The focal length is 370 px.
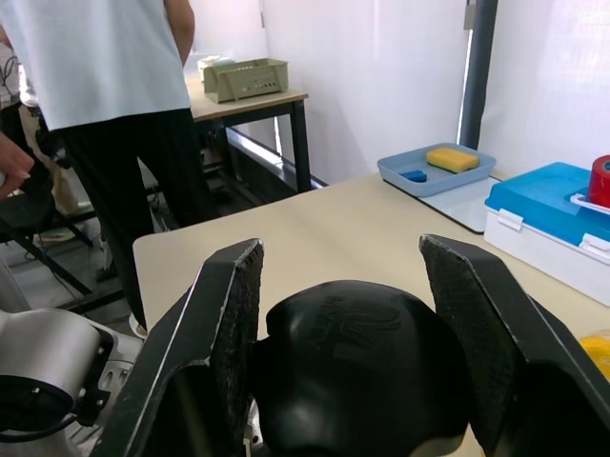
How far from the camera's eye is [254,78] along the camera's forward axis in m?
1.484

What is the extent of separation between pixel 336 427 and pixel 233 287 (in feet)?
0.102

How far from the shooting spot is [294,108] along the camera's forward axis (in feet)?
4.948

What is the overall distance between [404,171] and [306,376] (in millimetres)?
835

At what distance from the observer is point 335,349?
0.071m

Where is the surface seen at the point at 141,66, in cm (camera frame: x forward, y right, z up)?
(91.8, -40.4, 39.6)

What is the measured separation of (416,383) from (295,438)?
24 millimetres

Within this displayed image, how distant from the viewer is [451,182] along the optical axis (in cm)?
76.6

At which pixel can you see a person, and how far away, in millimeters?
[124, 86], 910 millimeters

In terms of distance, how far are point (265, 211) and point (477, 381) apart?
73.9 cm

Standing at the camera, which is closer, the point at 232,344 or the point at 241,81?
the point at 232,344

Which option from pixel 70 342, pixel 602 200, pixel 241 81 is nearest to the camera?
pixel 70 342

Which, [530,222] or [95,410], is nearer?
[95,410]

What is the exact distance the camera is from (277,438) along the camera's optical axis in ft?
0.221

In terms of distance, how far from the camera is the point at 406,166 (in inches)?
34.51

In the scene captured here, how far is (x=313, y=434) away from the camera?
2.51 inches

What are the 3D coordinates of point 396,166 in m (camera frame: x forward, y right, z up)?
(0.869, 0.213, 0.138)

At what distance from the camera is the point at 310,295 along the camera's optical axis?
0.274ft
